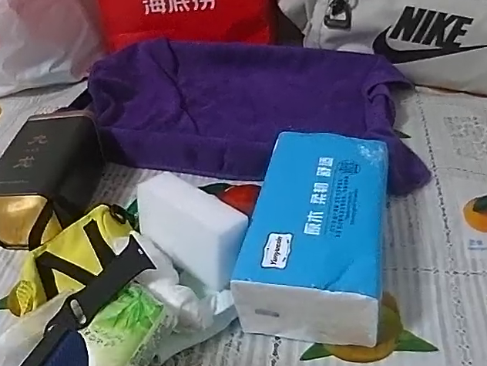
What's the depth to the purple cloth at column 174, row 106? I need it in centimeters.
49.7 cm

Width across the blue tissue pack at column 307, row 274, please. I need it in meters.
0.084 m

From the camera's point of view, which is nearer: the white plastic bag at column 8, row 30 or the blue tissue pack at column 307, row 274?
The blue tissue pack

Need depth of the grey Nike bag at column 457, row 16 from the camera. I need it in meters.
0.488 m

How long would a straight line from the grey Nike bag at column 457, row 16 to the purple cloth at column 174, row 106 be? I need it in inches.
13.1 in

